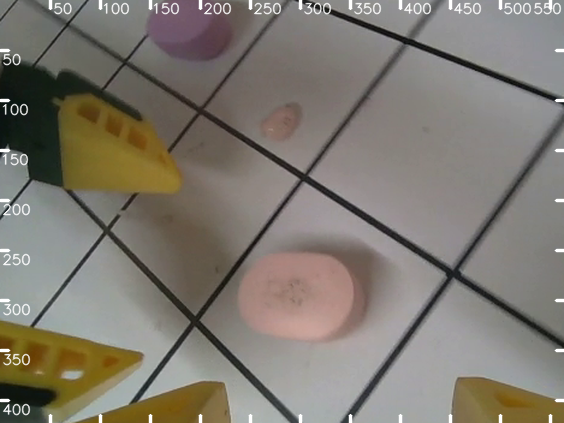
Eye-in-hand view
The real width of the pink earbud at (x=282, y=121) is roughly 1.8 cm.
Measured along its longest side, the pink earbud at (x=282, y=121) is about 2.8 cm.
